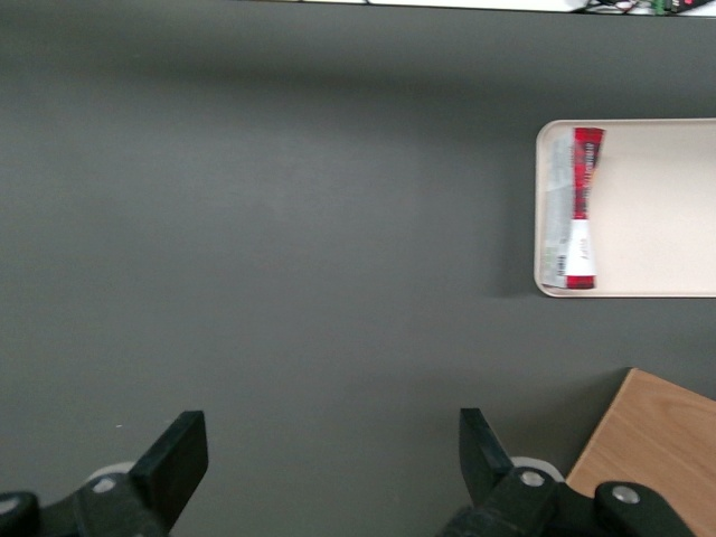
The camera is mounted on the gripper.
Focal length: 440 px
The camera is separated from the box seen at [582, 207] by 0.570 m.
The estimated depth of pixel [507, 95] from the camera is 0.651 m.
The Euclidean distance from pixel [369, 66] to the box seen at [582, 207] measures 0.370 m.
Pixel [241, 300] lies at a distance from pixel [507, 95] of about 0.516 m.
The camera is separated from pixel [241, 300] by 0.688 m.
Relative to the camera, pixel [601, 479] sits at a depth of 0.609 m.
